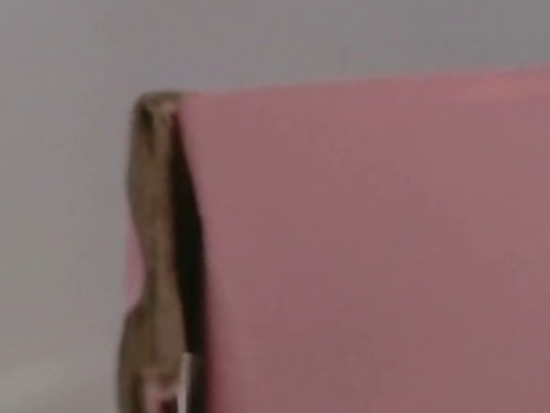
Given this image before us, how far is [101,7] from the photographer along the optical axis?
0.290 meters

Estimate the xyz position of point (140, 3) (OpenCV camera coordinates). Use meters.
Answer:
(-0.051, -0.076, 0.294)

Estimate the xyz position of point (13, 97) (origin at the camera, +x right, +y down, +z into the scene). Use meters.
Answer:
(-0.092, -0.039, 0.270)

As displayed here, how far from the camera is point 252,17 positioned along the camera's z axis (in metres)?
0.301

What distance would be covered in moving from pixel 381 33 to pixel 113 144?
112 millimetres

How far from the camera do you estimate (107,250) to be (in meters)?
0.257

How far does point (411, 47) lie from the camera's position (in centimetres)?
30.9

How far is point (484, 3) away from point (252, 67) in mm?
99

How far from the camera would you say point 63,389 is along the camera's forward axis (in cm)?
23.8

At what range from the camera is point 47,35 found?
282mm

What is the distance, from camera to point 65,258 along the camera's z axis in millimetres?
253

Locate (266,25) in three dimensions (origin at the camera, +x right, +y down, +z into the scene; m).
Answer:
(-0.004, -0.068, 0.301)

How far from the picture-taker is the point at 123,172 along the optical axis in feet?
0.857

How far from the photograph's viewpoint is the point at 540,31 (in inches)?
12.71
